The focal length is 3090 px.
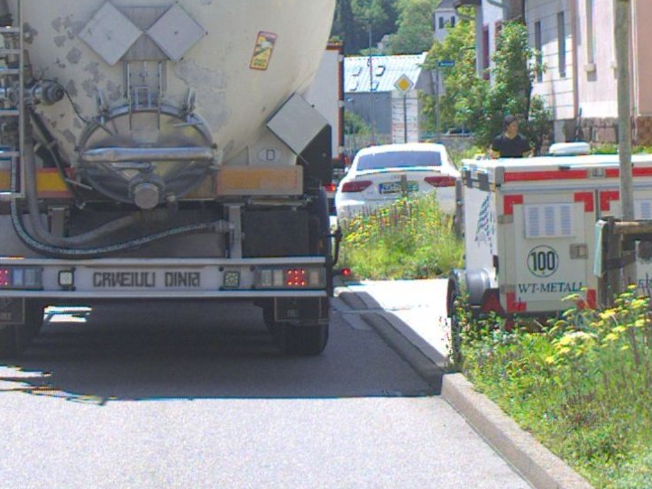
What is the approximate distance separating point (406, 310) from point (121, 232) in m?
8.71

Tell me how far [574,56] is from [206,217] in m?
50.4

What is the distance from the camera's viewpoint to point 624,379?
51.5 ft

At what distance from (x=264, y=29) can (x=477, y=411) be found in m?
3.03

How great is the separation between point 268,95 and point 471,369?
2261 mm

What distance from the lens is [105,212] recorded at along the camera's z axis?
64.5 ft

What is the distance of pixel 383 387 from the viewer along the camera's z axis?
762 inches

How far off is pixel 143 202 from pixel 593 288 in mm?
2881

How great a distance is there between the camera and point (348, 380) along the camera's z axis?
19873 millimetres

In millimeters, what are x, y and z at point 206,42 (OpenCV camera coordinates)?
(-738, -1233, 18995)

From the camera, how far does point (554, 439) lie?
1487 cm

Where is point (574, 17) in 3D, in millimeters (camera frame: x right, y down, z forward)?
(5557, -5043, 69159)

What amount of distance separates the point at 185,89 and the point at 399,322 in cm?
690

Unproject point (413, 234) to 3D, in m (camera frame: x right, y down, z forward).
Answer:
(0.96, -0.11, 33.70)

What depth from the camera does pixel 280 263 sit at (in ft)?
62.6

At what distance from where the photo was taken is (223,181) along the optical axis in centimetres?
1941

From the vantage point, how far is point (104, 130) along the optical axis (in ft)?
63.3

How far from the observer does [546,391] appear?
641 inches
